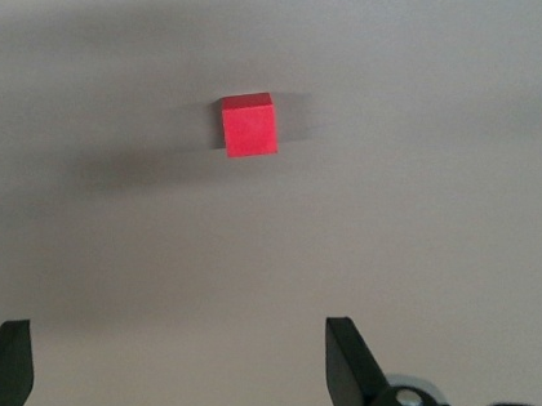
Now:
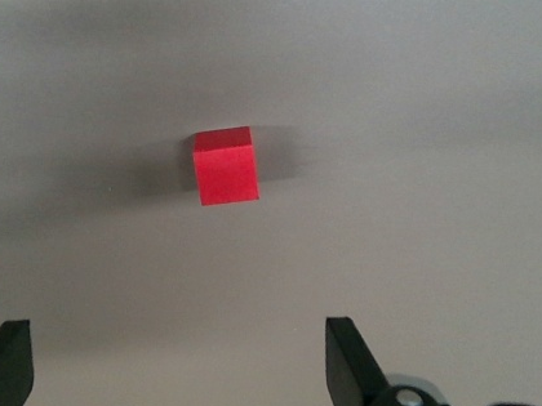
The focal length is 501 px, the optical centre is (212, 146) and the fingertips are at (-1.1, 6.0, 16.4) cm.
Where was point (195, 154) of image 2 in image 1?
[223, 112]
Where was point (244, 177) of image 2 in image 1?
[265, 133]
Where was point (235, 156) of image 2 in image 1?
[258, 114]
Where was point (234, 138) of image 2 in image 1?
[257, 100]
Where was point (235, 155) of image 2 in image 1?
[258, 113]
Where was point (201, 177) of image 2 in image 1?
[228, 131]
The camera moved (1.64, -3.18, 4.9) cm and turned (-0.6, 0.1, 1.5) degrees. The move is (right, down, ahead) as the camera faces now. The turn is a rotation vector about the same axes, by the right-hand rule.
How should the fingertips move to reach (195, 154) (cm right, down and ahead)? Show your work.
Match in image 1: (223, 112)
Lens distortion: small
Corrected for the turn = (223, 112) rotated by (0.6, -0.1, -1.5) degrees = (221, 106)
Disparity in y = 106 - 154 = -48 px
Pixels from centre = 106 - 146 = -40 px
Depth = (focal length * move down - pixels from centre * move ahead) / disparity = (501 * (-3.18) - (-40) * 4.9) / (-48) = (-1593.18 - (-196)) / (-48) = -1397.18 / (-48) = 29.1 cm
Right of the camera = (x - centre x) * depth / focal length = (195 - 212) * 29.1 / 501 = -1.0 cm
Down from the camera = (y - centre y) * depth / focal length = (154 - 146) * 29.1 / 501 = 0.5 cm
Offset = (right, down, depth) - fingertips = (-1.0, 0.5, 29.1) - (-1.1, 6.0, 16.4) = (0.1, -5.5, 12.7) cm
If I closed now, would that point be between the fingertips? no
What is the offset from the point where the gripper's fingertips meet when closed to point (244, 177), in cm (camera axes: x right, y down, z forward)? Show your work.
Match in image 1: (265, 133)
Lens distortion: small
Corrected for the turn = (265, 133) rotated by (0.6, -0.1, -1.5) degrees = (264, 126)
Disparity in y = 126 - 177 = -51 px
Pixels from centre = 126 - 146 = -20 px
Depth = (focal length * move down - pixels from centre * move ahead) / disparity = (501 * (-3.18) - (-20) * 4.9) / (-51) = (-1593.18 - (-98)) / (-51) = -1495.18 / (-51) = 29.3 cm
Right of the camera = (x - centre x) * depth / focal length = (244 - 212) * 29.3 / 501 = 1.9 cm
Down from the camera = (y - centre y) * depth / focal length = (177 - 146) * 29.3 / 501 = 1.8 cm
Offset = (right, down, depth) - fingertips = (1.9, 1.8, 29.3) - (-1.1, 6.0, 16.4) = (3.0, -4.2, 12.9) cm
If I closed now, would that point be between the fingertips? no
